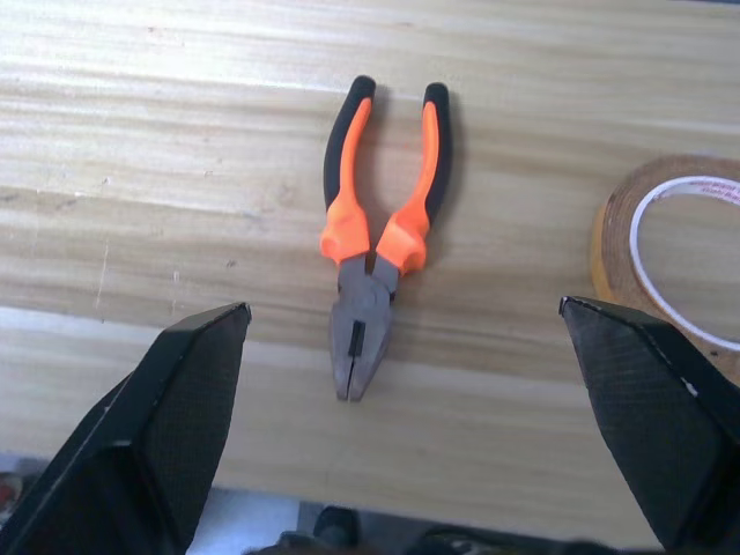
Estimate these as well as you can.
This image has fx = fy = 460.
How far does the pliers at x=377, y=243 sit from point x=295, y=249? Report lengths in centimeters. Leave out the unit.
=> 3.5
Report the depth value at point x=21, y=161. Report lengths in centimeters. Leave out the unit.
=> 21.2
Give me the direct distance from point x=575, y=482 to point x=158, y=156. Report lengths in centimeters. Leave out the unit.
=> 22.3
